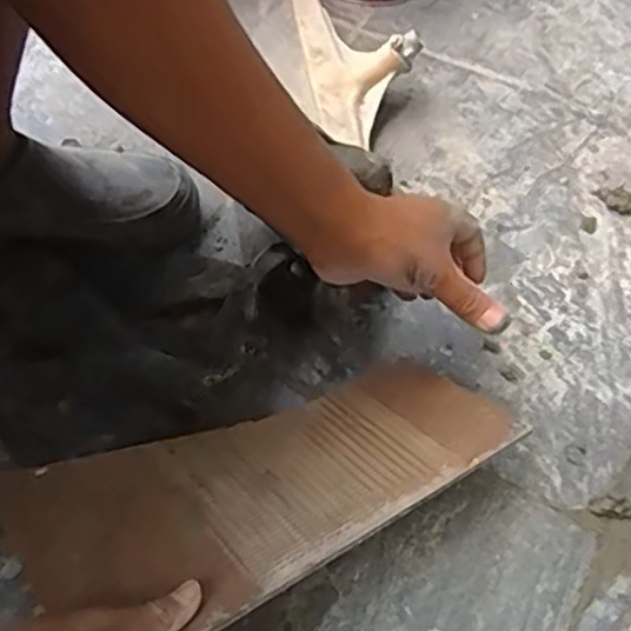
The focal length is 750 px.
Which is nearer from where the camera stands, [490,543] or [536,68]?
[490,543]

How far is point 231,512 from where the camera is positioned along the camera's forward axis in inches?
18.42

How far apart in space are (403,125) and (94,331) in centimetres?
37.3

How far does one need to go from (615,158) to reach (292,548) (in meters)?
0.506

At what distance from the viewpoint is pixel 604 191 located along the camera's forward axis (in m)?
0.723

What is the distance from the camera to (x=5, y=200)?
2.042 ft

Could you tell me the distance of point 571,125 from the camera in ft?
2.536

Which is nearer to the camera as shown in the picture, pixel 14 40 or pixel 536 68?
pixel 14 40

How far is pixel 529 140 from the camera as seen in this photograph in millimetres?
760

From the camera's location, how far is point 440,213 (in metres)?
0.495

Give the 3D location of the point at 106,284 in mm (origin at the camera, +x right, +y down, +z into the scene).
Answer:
(-178, -23, 635)

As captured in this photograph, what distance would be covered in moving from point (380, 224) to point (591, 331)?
0.870 ft

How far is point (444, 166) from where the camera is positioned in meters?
0.743

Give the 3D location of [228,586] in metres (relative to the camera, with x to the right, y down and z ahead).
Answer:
(-0.050, 0.157, 0.413)

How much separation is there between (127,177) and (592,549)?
0.473 m

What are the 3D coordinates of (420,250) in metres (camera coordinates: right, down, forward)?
(0.061, -0.035, 0.468)

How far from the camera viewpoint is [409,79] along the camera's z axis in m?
0.808

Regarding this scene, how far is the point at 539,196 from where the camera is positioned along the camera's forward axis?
72.0 centimetres

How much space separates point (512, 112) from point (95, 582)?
591 mm

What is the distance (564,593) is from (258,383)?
0.274 metres
